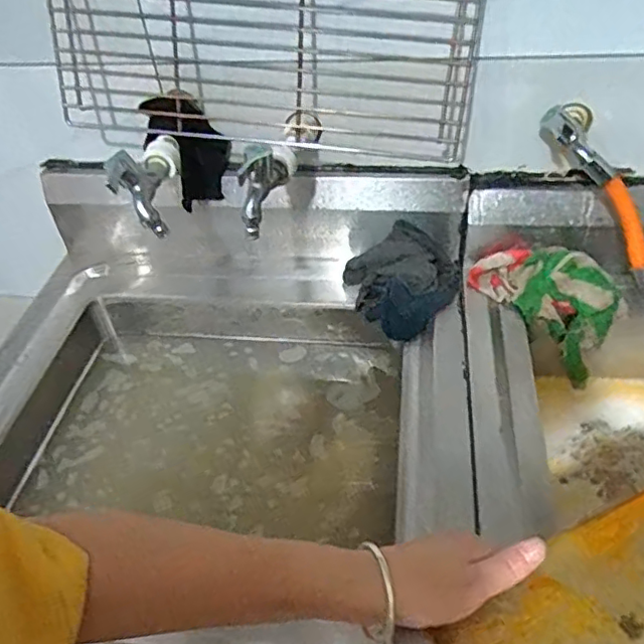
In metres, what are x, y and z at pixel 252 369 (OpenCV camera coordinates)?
(-0.103, 0.070, 0.879)

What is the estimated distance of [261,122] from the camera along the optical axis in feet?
2.48

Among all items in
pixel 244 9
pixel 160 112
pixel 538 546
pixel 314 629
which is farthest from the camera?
pixel 160 112

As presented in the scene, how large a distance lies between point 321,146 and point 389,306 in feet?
0.76

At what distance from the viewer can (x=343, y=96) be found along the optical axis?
759 millimetres

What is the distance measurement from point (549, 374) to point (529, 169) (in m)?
0.29

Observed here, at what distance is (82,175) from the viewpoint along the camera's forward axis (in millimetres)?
898

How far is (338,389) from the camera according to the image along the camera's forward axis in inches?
33.23

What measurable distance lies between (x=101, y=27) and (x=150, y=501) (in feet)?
1.87

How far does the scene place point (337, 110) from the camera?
29.93 inches

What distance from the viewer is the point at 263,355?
899 millimetres

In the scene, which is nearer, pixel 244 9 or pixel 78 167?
pixel 244 9

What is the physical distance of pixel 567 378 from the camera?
0.85m

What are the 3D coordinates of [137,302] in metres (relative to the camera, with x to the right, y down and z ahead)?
(-0.283, -0.030, 0.914)

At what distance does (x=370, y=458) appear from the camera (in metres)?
0.72

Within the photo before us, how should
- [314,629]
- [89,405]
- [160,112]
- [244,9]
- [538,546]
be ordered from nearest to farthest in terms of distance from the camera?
[538,546], [314,629], [244,9], [160,112], [89,405]

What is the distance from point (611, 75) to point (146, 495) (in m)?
0.77

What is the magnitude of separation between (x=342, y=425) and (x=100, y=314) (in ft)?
1.38

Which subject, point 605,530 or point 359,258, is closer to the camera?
point 605,530

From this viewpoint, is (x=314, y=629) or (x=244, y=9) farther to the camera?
(x=244, y=9)

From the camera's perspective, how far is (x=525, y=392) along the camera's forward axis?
68.8cm

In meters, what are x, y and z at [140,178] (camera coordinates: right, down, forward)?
(-0.206, -0.162, 0.676)

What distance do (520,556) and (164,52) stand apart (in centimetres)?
66.2
